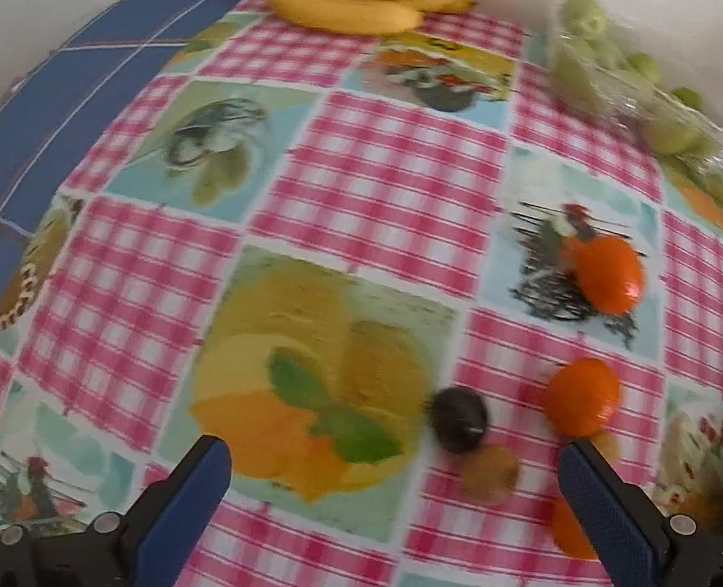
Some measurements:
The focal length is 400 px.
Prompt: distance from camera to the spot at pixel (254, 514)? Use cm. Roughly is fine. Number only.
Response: 15

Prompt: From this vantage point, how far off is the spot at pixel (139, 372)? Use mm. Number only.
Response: 171

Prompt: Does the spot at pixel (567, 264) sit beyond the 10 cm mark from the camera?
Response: Yep.

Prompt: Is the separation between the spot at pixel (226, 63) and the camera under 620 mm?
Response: Yep.

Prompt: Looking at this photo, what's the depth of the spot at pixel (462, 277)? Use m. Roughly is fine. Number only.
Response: 0.19

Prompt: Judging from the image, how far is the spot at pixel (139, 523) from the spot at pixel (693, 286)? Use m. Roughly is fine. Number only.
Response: 0.30

